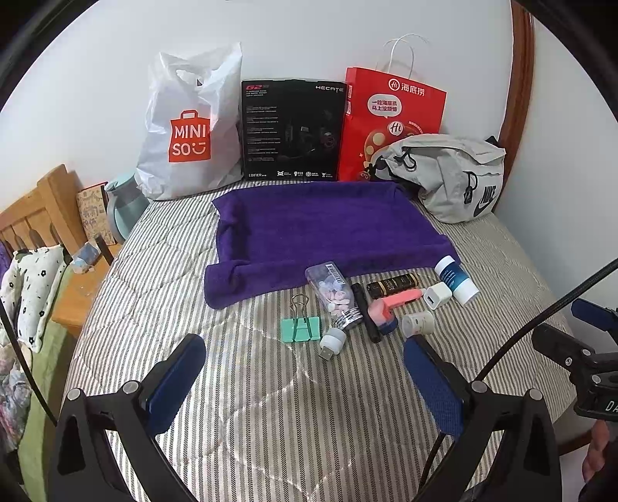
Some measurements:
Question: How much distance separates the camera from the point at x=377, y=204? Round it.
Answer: The depth is 45 centimeters.

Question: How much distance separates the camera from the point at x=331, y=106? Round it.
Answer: The depth is 39 centimeters.

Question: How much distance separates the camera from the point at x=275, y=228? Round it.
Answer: The depth is 38 centimeters.

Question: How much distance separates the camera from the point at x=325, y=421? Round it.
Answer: The depth is 19 centimeters.

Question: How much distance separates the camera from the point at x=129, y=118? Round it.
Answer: The depth is 39 centimeters.

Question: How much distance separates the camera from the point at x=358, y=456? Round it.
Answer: The depth is 16 centimeters.

